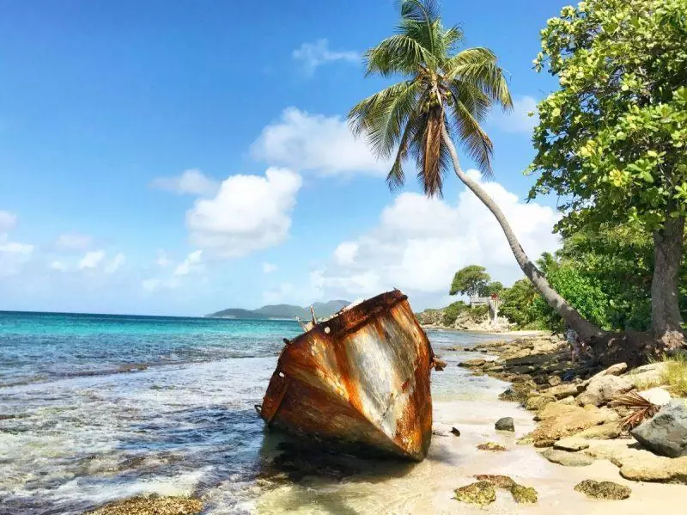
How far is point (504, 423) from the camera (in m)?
8.016
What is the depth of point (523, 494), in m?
4.781
